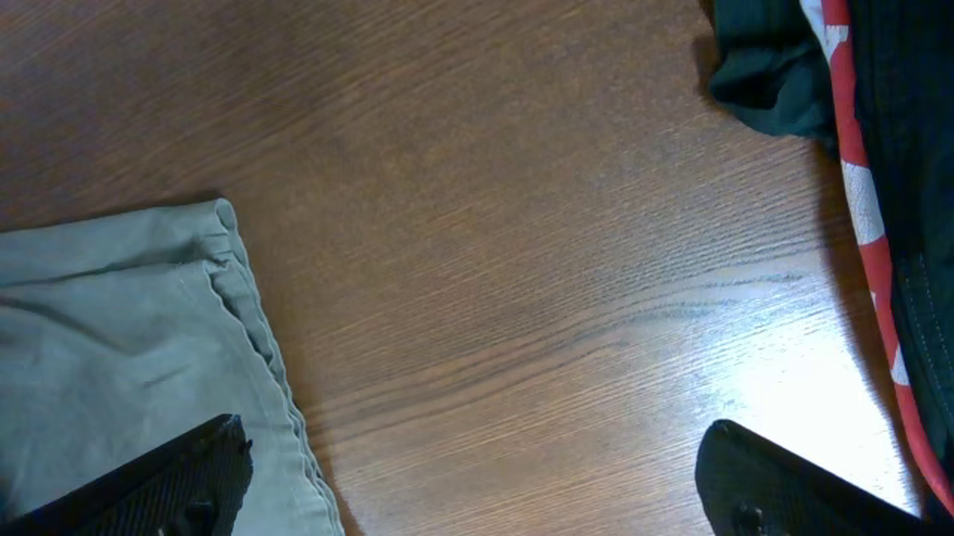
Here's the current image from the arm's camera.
What lateral correction lines the TCP up with the black garment located at (902, 30)? [mm]
171 mm to the right
Compared with the jaws, is the cloth located at (769, 82) on the left or the right?
right
To line the tool tip up with the black garment located at (902, 30), do you move up or down in the image?
up
how far ahead along the gripper direction is the cloth located at (769, 82)
[mm]
168 mm
The black garment located at (902, 30) — how far ahead of the fingertips along the approach axis? [mm]
144 mm
